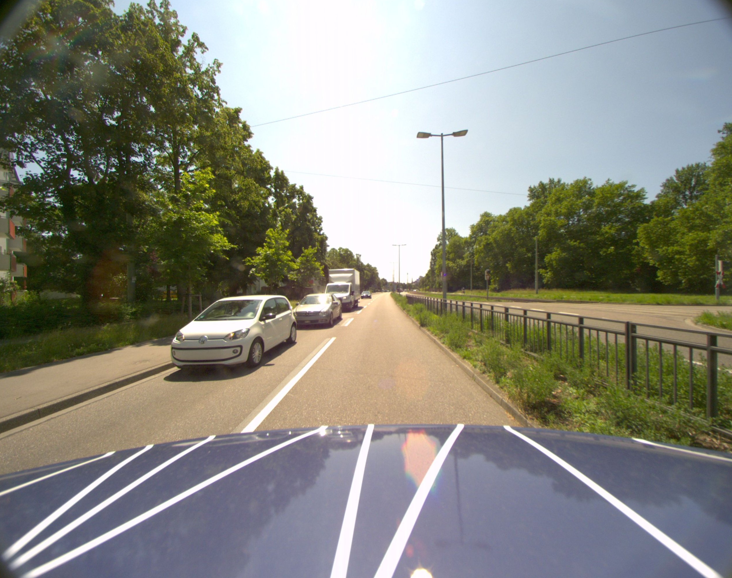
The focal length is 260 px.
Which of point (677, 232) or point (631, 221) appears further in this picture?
point (631, 221)

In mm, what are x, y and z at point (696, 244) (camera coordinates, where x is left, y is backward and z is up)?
(-42492, -33186, 5643)

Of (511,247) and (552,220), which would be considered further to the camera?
(511,247)

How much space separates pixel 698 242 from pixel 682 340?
39530 millimetres

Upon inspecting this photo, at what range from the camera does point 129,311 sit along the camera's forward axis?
12.5 metres

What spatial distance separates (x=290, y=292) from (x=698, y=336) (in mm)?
31694

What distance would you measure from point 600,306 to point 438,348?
66.7 feet

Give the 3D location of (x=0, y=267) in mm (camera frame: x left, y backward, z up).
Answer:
(26572, -19824, 1586)

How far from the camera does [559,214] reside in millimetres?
54542

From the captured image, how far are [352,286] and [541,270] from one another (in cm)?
5085

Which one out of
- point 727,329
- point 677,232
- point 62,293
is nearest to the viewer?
point 727,329

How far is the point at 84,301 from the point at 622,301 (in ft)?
113

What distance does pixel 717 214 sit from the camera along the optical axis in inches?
1354

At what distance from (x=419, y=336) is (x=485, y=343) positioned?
298 cm

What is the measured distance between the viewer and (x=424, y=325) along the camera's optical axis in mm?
9658

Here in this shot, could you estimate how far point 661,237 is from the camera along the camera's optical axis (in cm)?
3765

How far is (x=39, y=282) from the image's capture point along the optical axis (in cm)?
4731

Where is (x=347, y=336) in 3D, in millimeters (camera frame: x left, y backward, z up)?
(659, -9509, -1708)

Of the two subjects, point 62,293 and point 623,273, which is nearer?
point 623,273

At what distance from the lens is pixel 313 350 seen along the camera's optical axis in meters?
7.51

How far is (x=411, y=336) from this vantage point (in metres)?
9.06

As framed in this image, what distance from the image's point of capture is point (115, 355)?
6.77 metres

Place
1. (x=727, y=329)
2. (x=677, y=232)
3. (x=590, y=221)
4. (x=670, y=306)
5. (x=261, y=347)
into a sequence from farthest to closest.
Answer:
(x=590, y=221) → (x=677, y=232) → (x=670, y=306) → (x=727, y=329) → (x=261, y=347)
